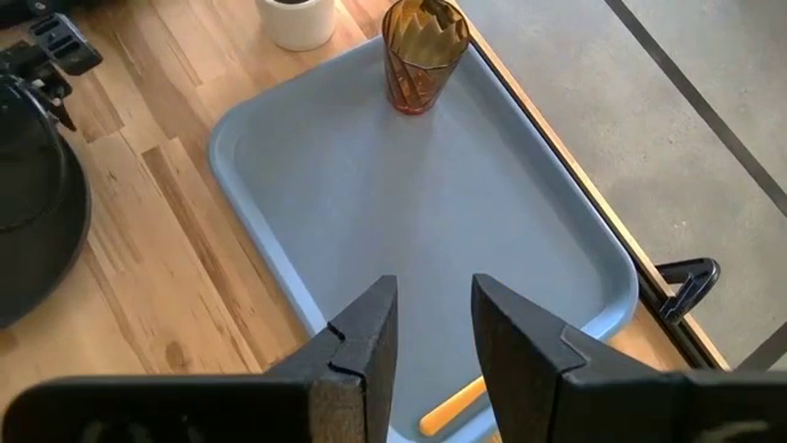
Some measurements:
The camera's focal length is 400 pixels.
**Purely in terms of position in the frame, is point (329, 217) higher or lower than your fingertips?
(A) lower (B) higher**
B

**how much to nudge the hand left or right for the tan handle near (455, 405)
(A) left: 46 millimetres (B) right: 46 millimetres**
B

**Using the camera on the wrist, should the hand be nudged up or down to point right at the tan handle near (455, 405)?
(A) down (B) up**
A

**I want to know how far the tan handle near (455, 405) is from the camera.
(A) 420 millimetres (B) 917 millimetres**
A

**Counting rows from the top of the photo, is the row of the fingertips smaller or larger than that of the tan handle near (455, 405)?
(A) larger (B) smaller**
B

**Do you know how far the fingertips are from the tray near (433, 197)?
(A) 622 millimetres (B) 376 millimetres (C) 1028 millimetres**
B

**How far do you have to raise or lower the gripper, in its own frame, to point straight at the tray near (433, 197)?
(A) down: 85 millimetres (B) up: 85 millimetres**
A

